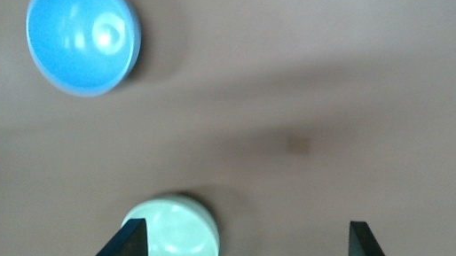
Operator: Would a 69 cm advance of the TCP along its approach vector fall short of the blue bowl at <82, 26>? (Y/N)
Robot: N
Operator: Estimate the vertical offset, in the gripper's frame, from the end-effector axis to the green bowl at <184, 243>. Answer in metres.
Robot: It's 0.167 m down.
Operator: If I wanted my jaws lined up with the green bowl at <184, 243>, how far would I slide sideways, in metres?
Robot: 0.109 m left or so.
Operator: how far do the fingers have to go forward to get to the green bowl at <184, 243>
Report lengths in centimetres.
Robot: Close to 28.7 cm.
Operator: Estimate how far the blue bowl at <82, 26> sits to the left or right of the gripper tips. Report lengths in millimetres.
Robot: Roughly 224 mm left.
